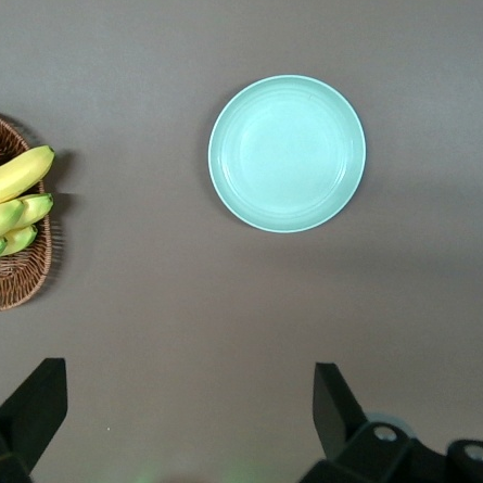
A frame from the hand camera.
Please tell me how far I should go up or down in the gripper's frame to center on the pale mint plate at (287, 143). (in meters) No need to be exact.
Move the gripper 0.14m up.
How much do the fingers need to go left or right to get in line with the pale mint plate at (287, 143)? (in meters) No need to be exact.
Something like 0.10m right.
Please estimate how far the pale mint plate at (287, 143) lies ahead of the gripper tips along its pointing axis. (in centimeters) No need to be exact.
40cm in the pointing direction.
